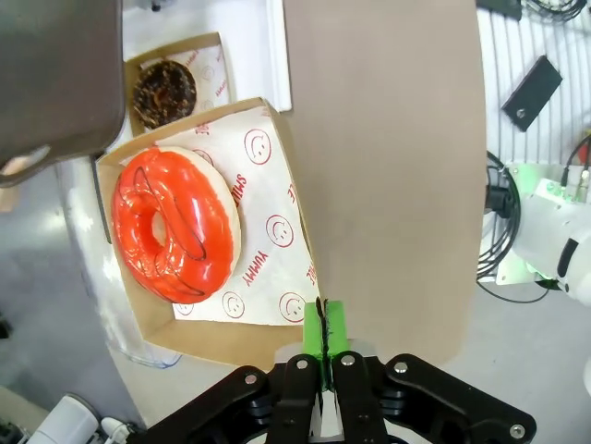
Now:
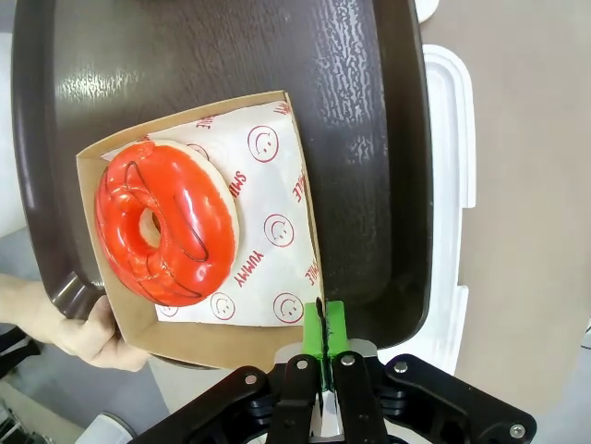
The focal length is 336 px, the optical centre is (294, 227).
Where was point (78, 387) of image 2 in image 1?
[44, 369]
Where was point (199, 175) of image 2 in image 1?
moved
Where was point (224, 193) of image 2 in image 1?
moved
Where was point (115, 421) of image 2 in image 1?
[79, 402]
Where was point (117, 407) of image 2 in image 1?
[81, 388]
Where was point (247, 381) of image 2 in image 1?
on the gripper
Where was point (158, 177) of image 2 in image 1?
moved
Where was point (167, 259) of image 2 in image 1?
moved
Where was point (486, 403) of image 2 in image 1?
on the gripper
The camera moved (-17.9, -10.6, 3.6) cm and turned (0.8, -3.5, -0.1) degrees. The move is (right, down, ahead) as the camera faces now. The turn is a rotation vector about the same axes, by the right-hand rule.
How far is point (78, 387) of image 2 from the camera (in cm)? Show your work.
In image 1: (44, 369)
Lens distortion: too large to triangulate
Estimated depth ≈ 219.1 cm
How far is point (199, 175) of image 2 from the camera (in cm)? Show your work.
In image 1: it moved, so can't triangulate
Estimated depth ≈ 15.1 cm
